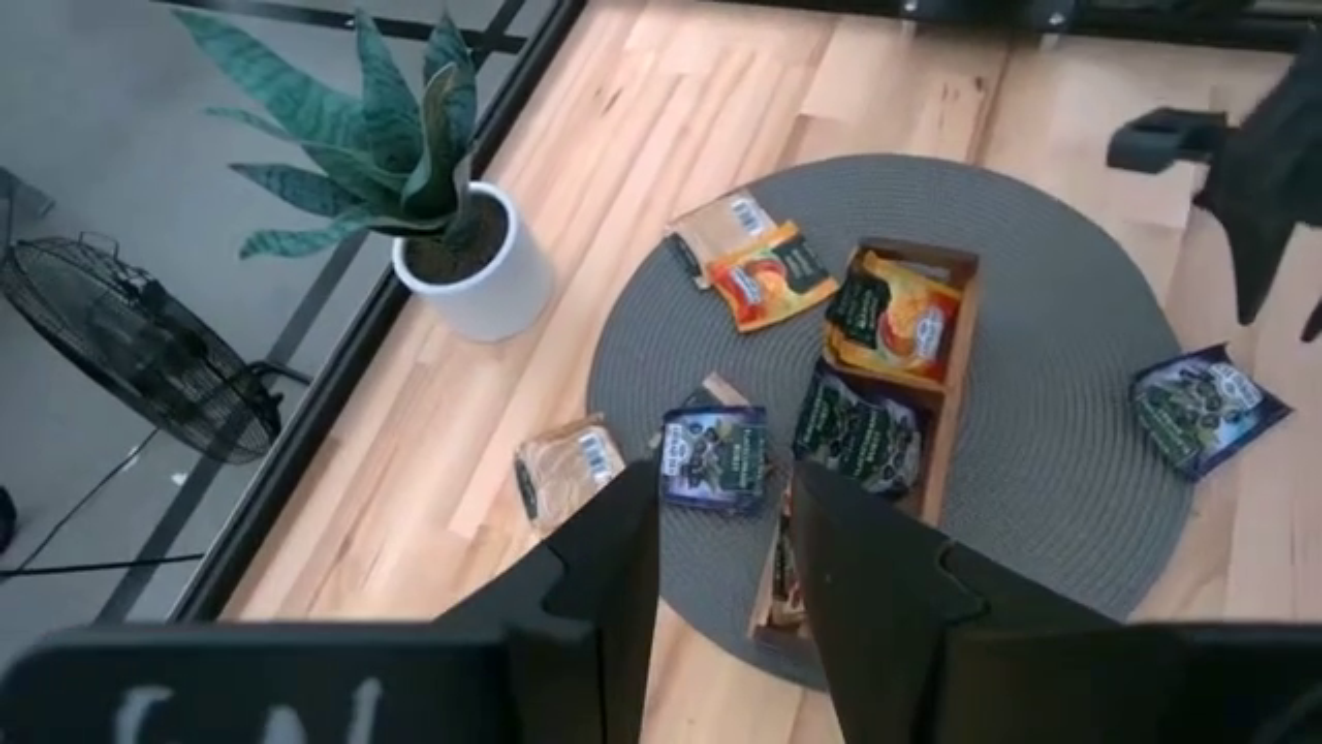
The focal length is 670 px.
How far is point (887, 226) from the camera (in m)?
0.48
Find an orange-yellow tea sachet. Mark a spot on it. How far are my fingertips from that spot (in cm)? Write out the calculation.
Where the fingertips would meet: at (728, 495), depth ~ 11.0 cm
Orange-yellow tea sachet: at (773, 280), depth ~ 47.1 cm
Forward = object depth - fingertip depth = 47.1 - 11.0 = 36.1 cm
Right of the fingertips ~ 6.5 cm
Down from the fingertips ~ -8.8 cm
Straight-line distance = sqrt(forward**2 + right**2 + down**2) = sqrt(36.1**2 + 6.5**2 + (-8.8)**2) = 37.7 cm
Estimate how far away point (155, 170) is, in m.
2.10
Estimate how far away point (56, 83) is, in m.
2.42
